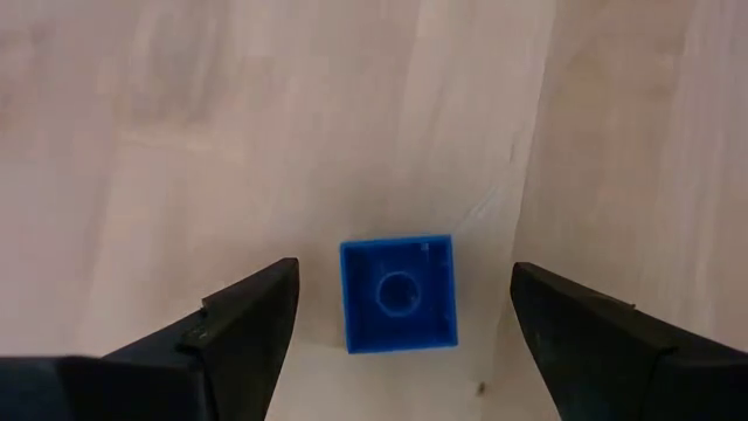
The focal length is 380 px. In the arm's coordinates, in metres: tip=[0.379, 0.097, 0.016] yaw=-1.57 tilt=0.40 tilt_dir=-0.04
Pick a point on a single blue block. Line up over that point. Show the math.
Single blue block: at (397, 294)
Spot straight below the gripper: (411, 280)
Offset right in the image: about -0.004 m
Offset up in the image: about -0.003 m
Image right, in the arm's axes = (cos(yaw), sin(yaw)) = (cos(-1.57), sin(-1.57)) = (0.001, -1.000)
Image up, in the arm's axes = (-sin(yaw), cos(yaw)) = (1.000, 0.001)
Move = offset right * image right + offset up * image up = -0.004 * (0.001, -1.000) + (-0.003) * (1.000, 0.001) = (-0.003, 0.004) m
New position = tip + move = (0.379, 0.097) + (-0.003, 0.004) = (0.376, 0.101) m
Length of the move = sqrt((-0.003)^2 + 0.004^2) = 0.005 m
Lined up to begin with (within 0.02 m)? 0.005 < 0.02, so yes
